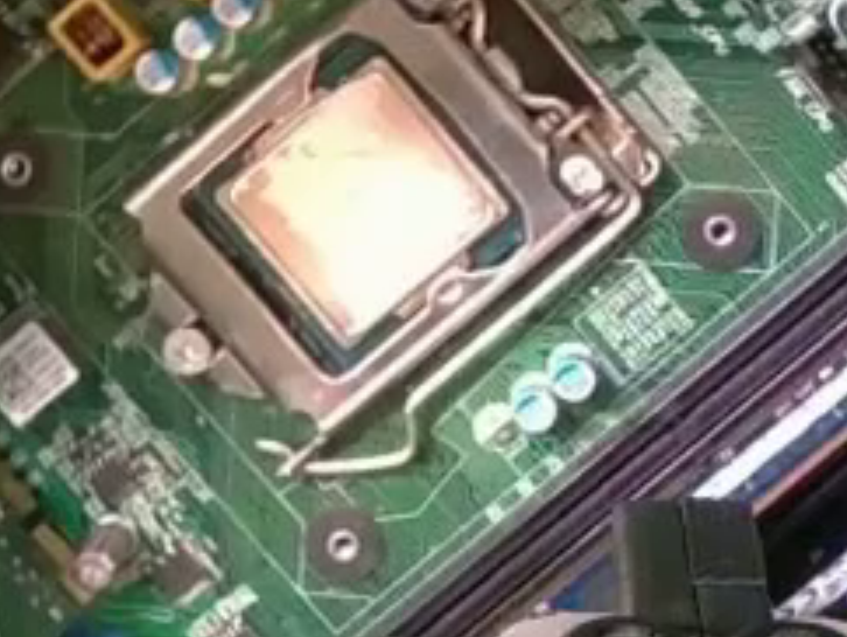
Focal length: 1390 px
Toward the green motherboard at pixel <302, 36>, the processor socket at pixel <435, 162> must move in the image in this vertical direction: up.
If the robot picked up the green motherboard at pixel <302, 36>, it would carry it to the processor socket by moving it to the right in the frame.
